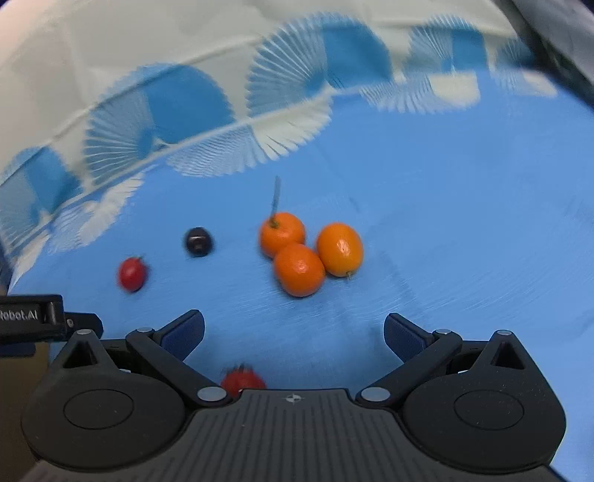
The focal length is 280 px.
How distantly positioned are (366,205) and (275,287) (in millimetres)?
106

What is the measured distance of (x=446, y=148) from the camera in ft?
0.863

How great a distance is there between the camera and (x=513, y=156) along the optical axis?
9.03 inches

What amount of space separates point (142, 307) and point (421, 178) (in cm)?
28.6

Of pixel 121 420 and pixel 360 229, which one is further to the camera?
pixel 360 229

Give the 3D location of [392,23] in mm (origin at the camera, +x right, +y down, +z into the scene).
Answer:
(170, -393, 342)

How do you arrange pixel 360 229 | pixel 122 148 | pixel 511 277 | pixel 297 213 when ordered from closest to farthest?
pixel 511 277, pixel 360 229, pixel 297 213, pixel 122 148

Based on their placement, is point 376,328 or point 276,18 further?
point 276,18

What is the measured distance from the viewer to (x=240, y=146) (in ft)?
1.174

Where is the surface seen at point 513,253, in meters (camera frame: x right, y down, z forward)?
(0.168, 0.004, 0.165)

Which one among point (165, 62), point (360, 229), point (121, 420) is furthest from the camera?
point (165, 62)

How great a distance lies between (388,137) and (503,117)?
200 mm

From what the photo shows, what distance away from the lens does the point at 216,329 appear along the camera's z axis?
19.2cm

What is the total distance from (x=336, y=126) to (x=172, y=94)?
25.5cm

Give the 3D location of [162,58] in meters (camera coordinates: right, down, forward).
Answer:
(-0.202, -0.291, 0.315)

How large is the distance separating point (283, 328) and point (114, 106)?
1.376 feet

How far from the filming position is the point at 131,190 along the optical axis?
357 millimetres

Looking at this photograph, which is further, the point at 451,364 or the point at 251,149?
the point at 251,149

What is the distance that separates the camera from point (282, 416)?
0.051m

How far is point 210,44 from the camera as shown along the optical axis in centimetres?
32.4

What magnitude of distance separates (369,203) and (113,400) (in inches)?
9.06

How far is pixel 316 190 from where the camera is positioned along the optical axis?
26.3cm

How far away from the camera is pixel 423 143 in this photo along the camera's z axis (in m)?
0.276
